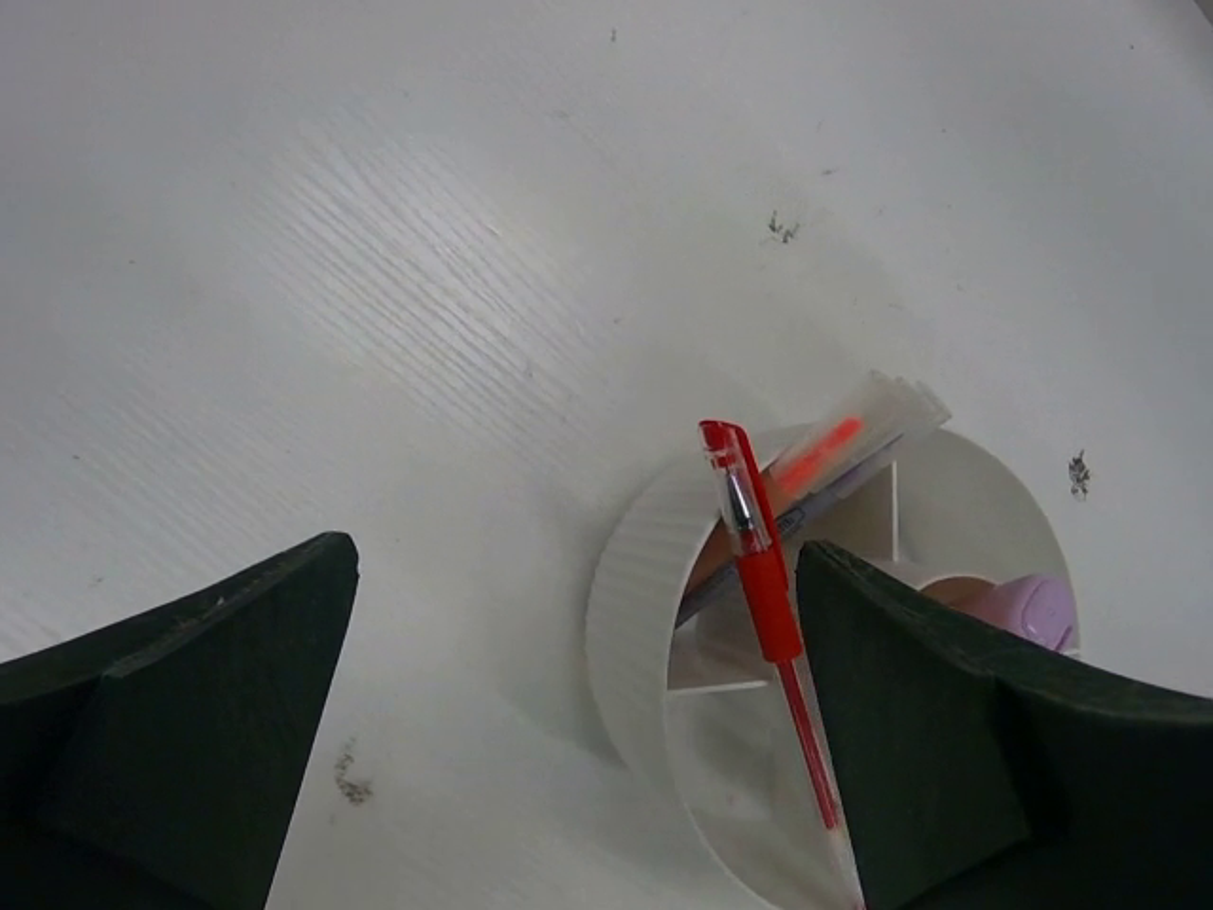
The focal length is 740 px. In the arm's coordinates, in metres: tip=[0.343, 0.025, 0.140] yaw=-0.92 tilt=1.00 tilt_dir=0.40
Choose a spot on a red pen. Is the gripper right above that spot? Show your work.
Red pen: pixel (747, 516)
Going straight down, the gripper lands at: (461, 535)
Gap right in the picture ~ 0.054 m
Gap up in the picture ~ 0.007 m
Picture right, in the arm's axes = (cos(yaw), sin(yaw)) = (cos(-0.92), sin(-0.92)) = (0.606, -0.796)
Picture up, in the arm's axes = (-sin(yaw), cos(yaw)) = (0.796, 0.606)
Move = gap right * picture right + gap up * picture up = 0.054 * (0.606, -0.796) + 0.007 * (0.796, 0.606) = (0.038, -0.039) m
Target = tip + move = (0.343, 0.025) + (0.038, -0.039) = (0.381, -0.014) m
Distance to move = sqrt(0.038**2 + (-0.039)**2) = 0.054 m
Lined up (within 0.02 m)? 0.054 >= 0.02, so no
